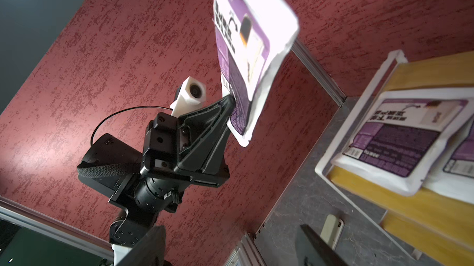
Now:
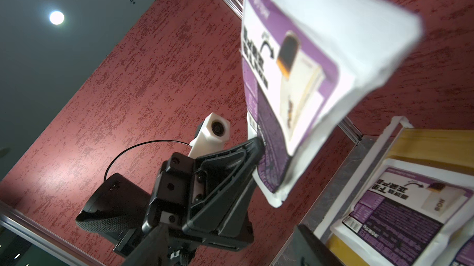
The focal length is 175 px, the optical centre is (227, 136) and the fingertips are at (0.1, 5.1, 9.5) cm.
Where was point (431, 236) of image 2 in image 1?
[430, 144]
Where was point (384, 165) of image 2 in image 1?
[381, 99]
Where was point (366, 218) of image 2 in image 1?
[367, 144]
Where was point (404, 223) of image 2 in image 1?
[404, 139]
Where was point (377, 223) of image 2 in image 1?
[377, 146]
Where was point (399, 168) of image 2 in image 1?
[395, 98]
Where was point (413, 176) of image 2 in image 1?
[410, 100]
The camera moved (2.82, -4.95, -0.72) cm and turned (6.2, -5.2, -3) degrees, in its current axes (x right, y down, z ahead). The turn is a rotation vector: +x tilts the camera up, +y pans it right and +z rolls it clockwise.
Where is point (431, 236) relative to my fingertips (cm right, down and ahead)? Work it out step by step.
Match in image 1: (430, 144)
Lens distortion: small, but non-square pixels can throw off triangulation
Depth by eye ≈ 15.8 cm
Right of the camera ≈ 18.5 cm
Down from the camera ≈ 8.5 cm
From the fingertips = (right, down, depth) − fingertips = (18.5, 8.5, 15.8) − (0.1, 5.1, 9.5) = (18.4, 3.4, 6.3) cm
Would the fingertips close on that exact spot? no
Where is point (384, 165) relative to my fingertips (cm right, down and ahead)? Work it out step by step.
Match in image 1: (381, 99)
Lens distortion: small, but non-square pixels can throw off triangulation
Depth by eye ≈ 24.0 cm
Right of the camera ≈ 21.7 cm
Down from the camera ≈ 3.8 cm
From the fingertips = (right, down, depth) − fingertips = (21.7, 3.8, 24.0) − (0.1, 5.1, 9.5) = (21.6, -1.3, 14.5) cm
Would the fingertips close on that exact spot? no
